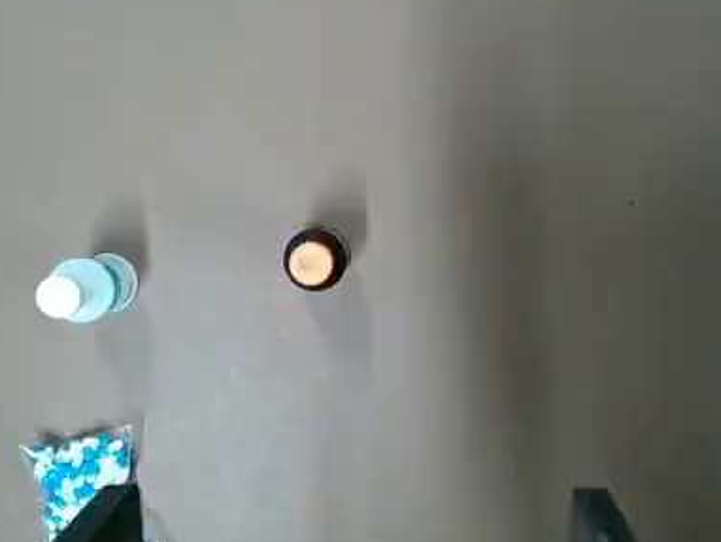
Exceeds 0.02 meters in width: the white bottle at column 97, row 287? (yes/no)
Yes.
